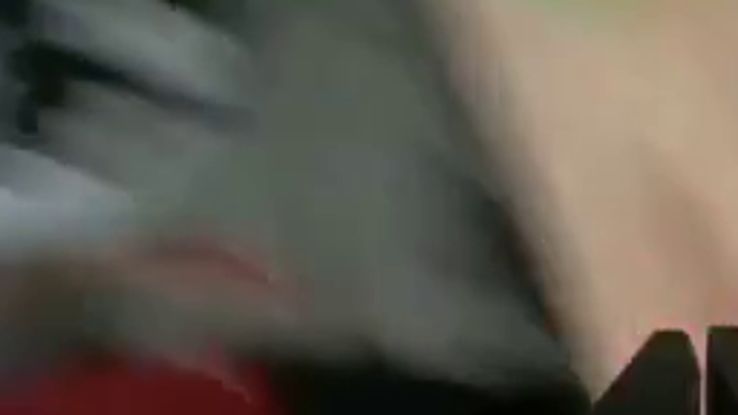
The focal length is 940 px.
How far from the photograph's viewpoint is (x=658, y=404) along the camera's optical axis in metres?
0.08

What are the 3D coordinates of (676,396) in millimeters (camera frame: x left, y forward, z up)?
(-27, 80, -17)

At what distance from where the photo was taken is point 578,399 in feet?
1.45

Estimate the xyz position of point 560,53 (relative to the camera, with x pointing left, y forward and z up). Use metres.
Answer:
(-0.094, 0.454, 0.076)

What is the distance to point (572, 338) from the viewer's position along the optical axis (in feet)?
1.46

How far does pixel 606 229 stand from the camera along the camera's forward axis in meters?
0.43

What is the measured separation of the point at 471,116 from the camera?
1.674 ft

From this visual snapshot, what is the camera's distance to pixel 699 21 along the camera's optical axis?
1.256ft

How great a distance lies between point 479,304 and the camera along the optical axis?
50.5 cm

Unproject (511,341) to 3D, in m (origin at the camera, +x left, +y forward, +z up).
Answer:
(-0.074, 0.483, -0.069)

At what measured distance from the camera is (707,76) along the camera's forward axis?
1.246 ft

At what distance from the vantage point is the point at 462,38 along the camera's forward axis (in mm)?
517
